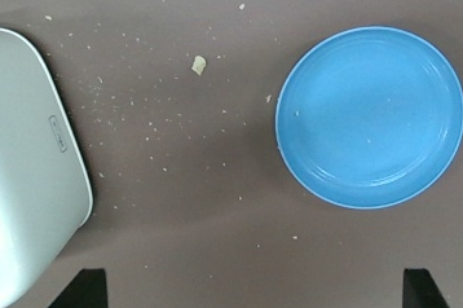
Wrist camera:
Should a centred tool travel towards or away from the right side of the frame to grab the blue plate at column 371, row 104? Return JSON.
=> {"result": "towards"}
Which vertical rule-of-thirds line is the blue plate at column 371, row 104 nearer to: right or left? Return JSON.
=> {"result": "right"}
